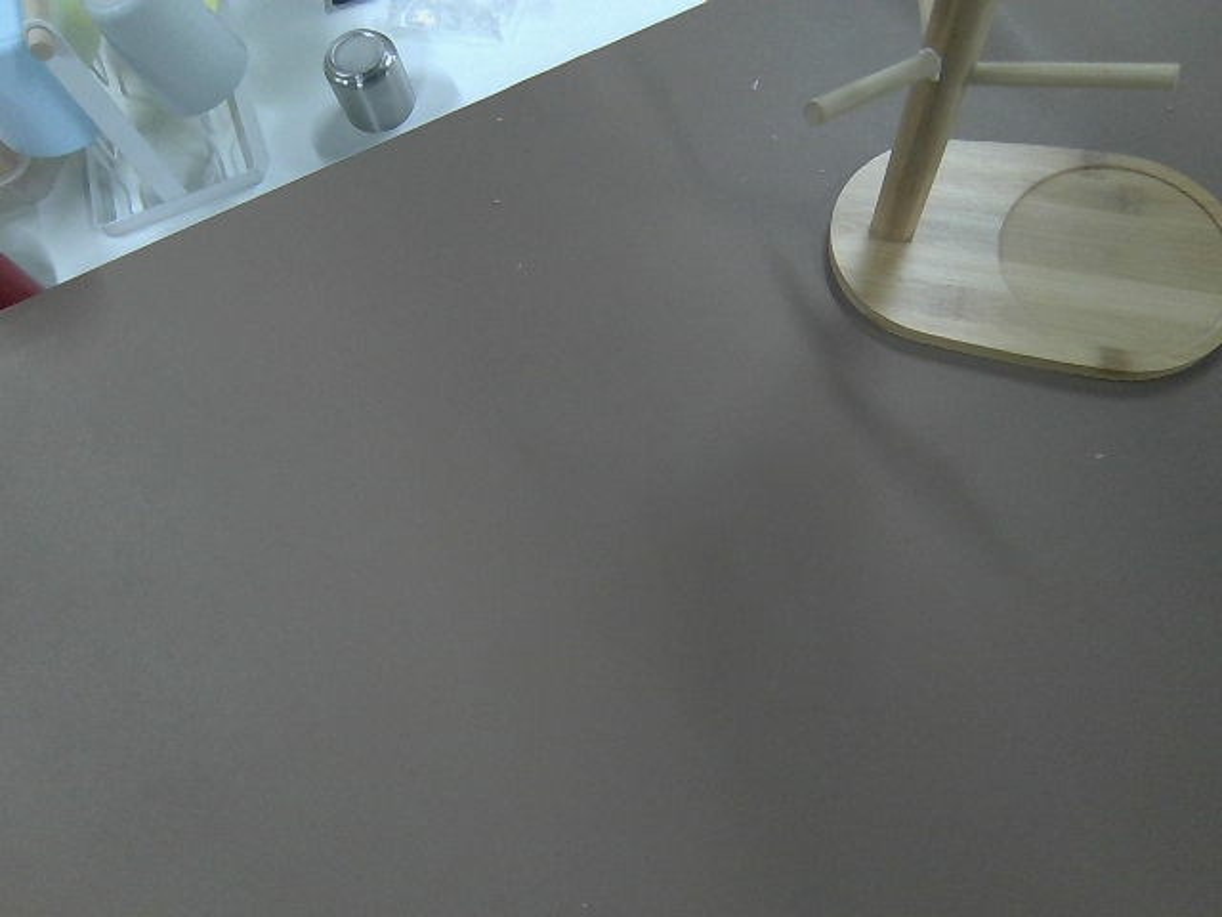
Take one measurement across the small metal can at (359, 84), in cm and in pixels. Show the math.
True size: about 5.7 cm
Edges: (336, 94), (401, 67)
Size in the image = sqrt((401 - 336)^2 + (94 - 67)^2) = 70 px
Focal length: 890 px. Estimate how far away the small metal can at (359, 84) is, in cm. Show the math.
Depth = focal length * true size / size in the image = 890 * 5.7 / 70 = 72.5 cm
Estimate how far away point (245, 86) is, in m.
0.754
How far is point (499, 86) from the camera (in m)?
0.706
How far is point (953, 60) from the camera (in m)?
0.370
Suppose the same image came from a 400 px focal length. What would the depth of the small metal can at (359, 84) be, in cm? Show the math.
Depth = focal length * true size / size in the image = 400 * 5.7 / 70 = 32.6 cm
